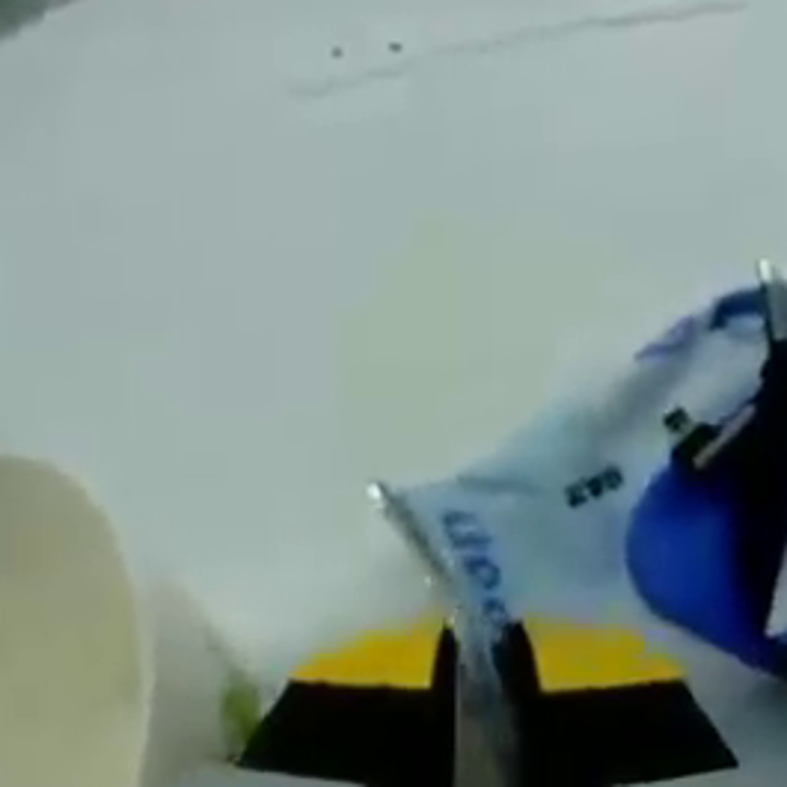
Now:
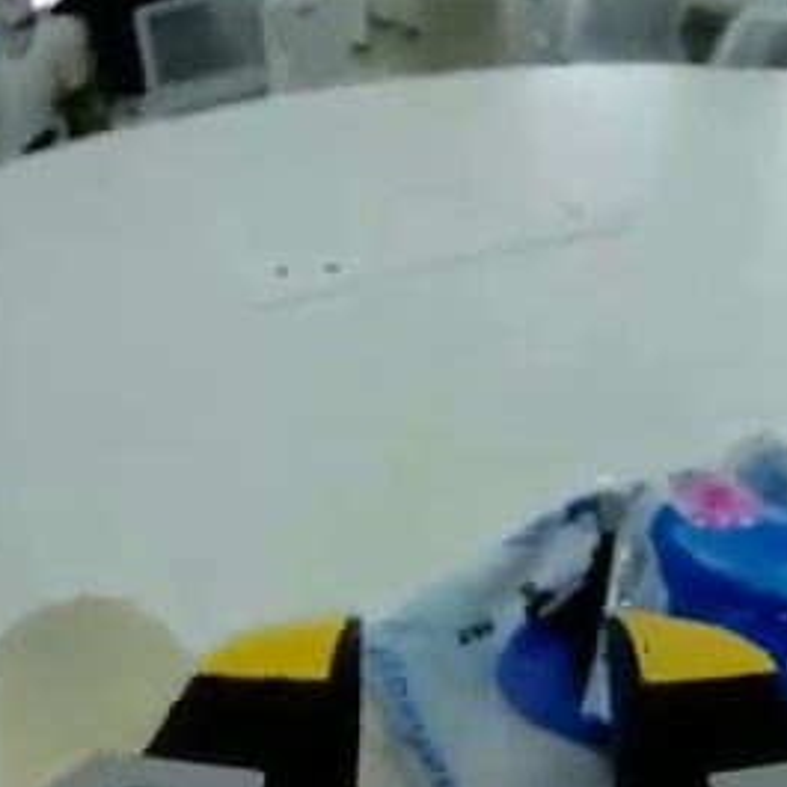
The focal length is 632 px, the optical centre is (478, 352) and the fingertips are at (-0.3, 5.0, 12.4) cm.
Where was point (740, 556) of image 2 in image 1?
out of view
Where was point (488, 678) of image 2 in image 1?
[612, 555]
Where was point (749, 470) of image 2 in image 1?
out of view
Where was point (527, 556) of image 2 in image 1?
[667, 374]
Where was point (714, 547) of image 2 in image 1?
out of view
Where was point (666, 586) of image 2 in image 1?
out of view
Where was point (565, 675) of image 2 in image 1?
[726, 552]
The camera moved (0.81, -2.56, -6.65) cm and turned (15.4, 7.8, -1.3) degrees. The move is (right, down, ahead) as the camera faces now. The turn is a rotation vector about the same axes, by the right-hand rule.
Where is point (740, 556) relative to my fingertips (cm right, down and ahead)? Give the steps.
Same point in image 1: out of view, so can't triangulate
Estimated depth: about 16.3 cm
Right of the camera: about 7.5 cm
Down from the camera: about 5.8 cm
Offset = (right, down, depth) - fingertips = (7.5, 5.8, 16.3) - (-0.3, 5.0, 12.4) = (7.8, 0.8, 3.9) cm
Between the fingers? no
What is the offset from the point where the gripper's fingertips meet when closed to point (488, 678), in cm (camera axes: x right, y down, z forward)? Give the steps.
Same point in image 1: (612, 555)
Lens distortion: too large to triangulate
Estimated depth: about 18.7 cm
Right of the camera: about 0.3 cm
Down from the camera: about 10.7 cm
Offset = (right, down, depth) - fingertips = (0.3, 10.7, 18.7) - (-0.3, 5.0, 12.4) = (0.6, 5.7, 6.3) cm
Between the fingers? no
